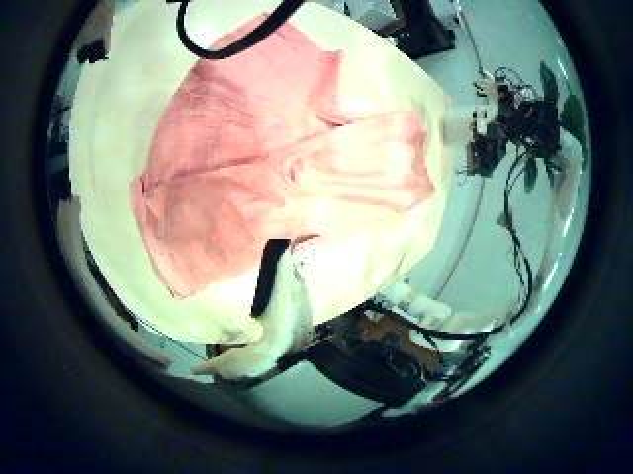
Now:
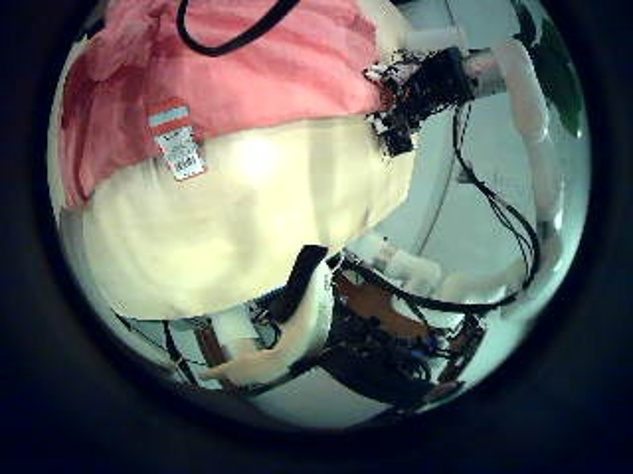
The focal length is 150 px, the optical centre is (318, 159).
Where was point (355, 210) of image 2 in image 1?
[391, 268]
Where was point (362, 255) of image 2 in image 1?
[390, 300]
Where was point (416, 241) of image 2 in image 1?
[434, 288]
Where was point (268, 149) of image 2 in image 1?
[351, 243]
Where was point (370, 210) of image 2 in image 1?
[402, 266]
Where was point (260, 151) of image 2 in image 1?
[346, 245]
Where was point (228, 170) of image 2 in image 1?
[327, 258]
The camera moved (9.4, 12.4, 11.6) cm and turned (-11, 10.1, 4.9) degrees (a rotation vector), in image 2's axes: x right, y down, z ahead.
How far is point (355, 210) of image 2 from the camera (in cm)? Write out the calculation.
In image 1: (391, 268)
Lens distortion: too large to triangulate
Depth by eye ≈ 37.4 cm
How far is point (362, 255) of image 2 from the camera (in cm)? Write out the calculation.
In image 1: (390, 300)
Lens distortion: too large to triangulate
Depth by eye ≈ 41.8 cm
